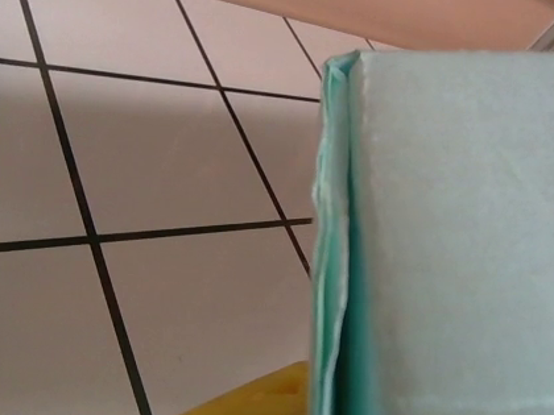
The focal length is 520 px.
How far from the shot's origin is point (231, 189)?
0.274m

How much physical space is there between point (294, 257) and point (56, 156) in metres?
0.119

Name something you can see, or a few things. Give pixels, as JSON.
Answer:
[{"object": "grey-green panel", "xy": [540, 250]}]

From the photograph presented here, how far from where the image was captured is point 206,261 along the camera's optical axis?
9.36 inches

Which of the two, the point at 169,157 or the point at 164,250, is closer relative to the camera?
the point at 164,250

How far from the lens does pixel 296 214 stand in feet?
0.942

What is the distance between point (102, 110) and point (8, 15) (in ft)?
0.226

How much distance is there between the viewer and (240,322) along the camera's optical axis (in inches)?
8.94

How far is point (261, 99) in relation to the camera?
33.9 centimetres

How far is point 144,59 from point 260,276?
145 millimetres

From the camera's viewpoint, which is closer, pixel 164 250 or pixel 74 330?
pixel 74 330

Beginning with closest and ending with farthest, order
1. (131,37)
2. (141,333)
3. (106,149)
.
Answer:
(141,333), (106,149), (131,37)

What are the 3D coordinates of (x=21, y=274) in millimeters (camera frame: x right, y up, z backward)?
(-91, -24, -195)

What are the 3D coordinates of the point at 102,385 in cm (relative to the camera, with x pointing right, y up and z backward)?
(-5.9, -6.1, -18.4)

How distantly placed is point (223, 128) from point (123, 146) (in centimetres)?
6.5

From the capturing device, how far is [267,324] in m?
0.233

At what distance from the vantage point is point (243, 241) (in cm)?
25.6

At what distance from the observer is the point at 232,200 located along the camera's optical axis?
26.9 centimetres
